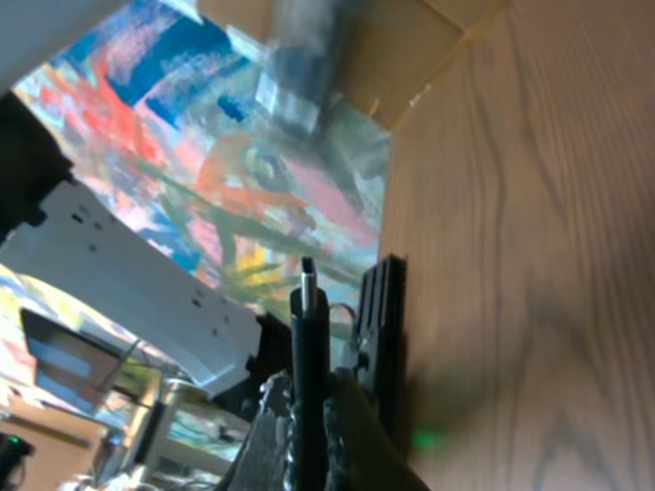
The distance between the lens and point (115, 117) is 947 mm.
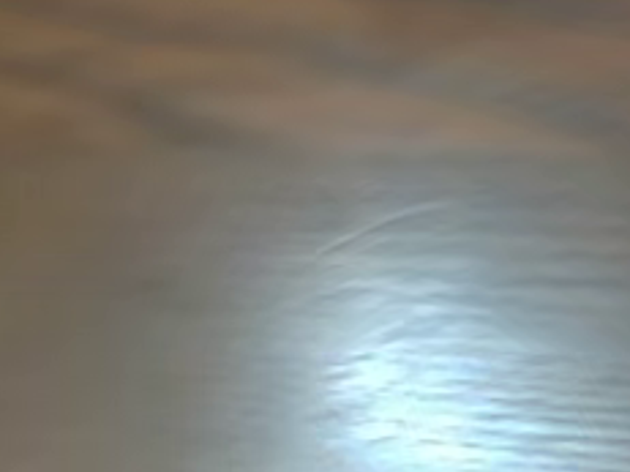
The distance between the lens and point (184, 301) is 203 mm.
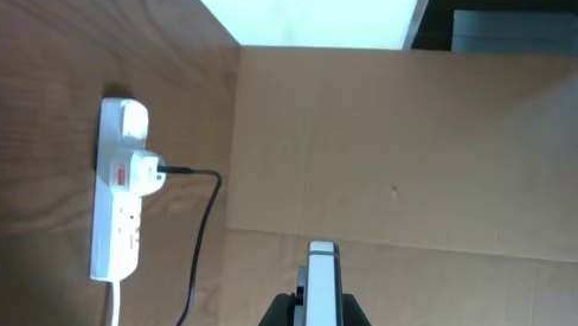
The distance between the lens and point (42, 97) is 358 mm.
